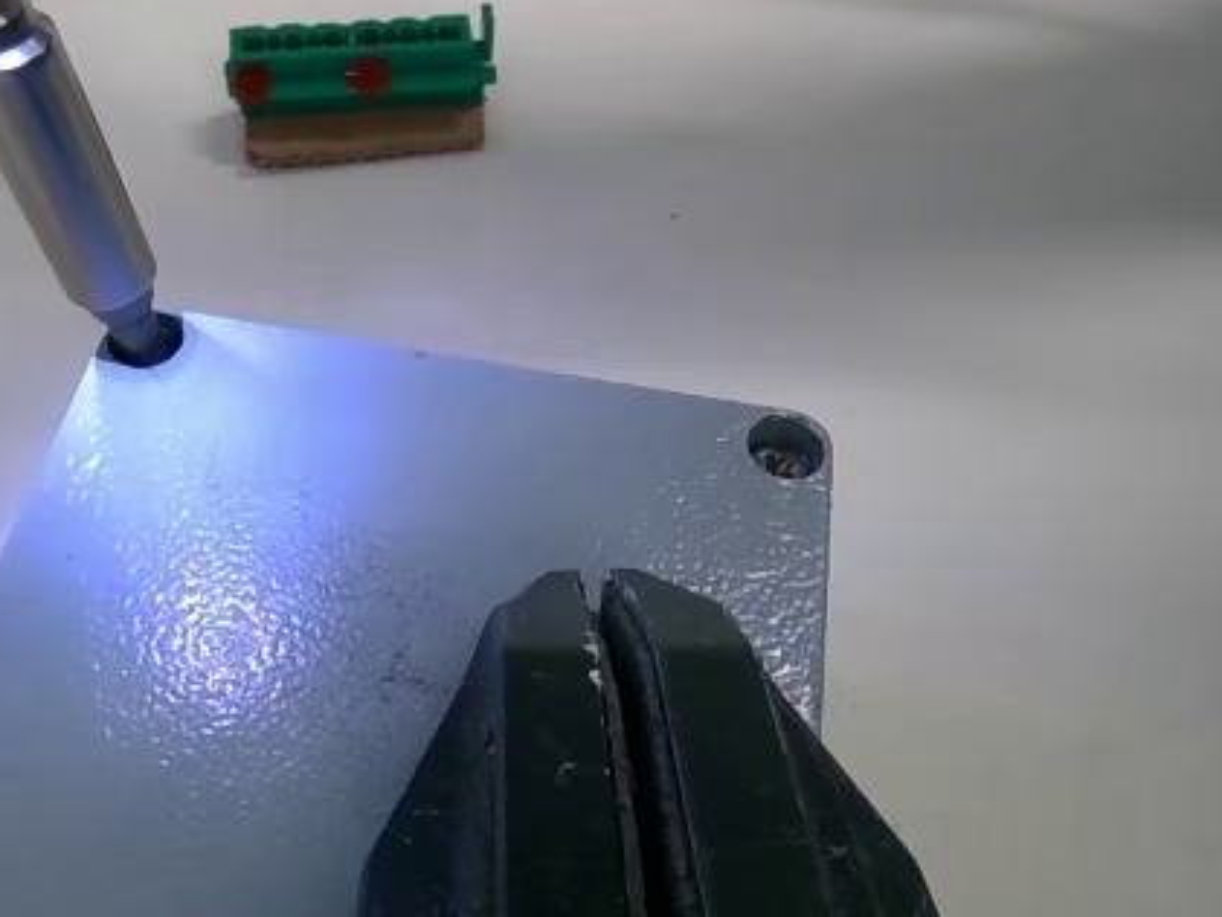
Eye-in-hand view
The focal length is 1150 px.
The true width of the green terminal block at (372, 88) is 23mm.
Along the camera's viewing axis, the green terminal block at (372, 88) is 202mm out.
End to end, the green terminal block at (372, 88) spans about 46mm.
